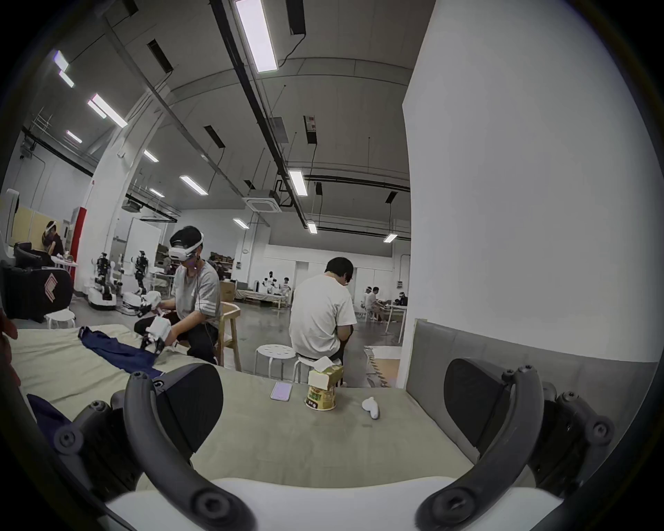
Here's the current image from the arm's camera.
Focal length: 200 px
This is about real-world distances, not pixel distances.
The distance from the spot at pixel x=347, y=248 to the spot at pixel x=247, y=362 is 24 ft.
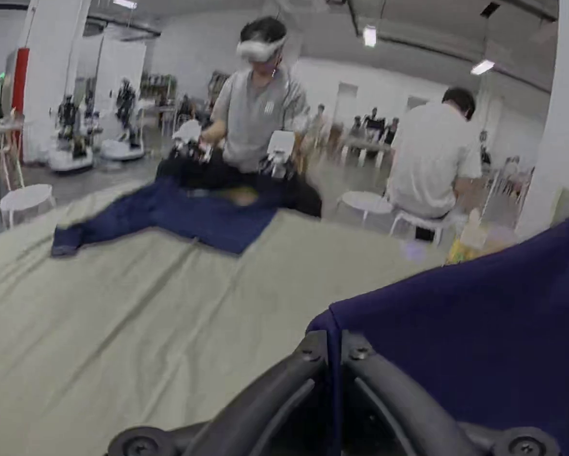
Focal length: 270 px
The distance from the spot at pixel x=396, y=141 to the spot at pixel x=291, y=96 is 2 ft.
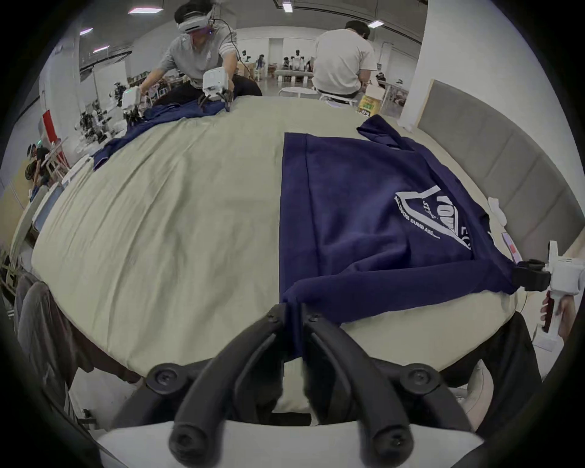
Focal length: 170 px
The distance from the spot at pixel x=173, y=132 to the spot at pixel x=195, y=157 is 1 ft.
